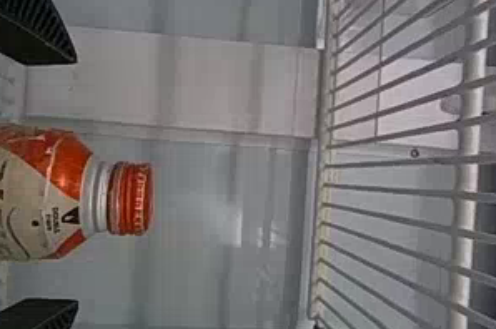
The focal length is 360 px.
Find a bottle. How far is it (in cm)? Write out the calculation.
Position in the image: (17, 193)
Edge pixels: (32, 128), (32, 260)
Apparent span = 260 - 128 = 132 px
True span ~ 6.3 cm
Distance from the camera = focal length * true span / apparent span = 360 * 6.3 / 132 = 17.2 cm
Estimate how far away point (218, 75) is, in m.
0.33
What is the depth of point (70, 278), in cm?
34.2
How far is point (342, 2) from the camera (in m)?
0.33
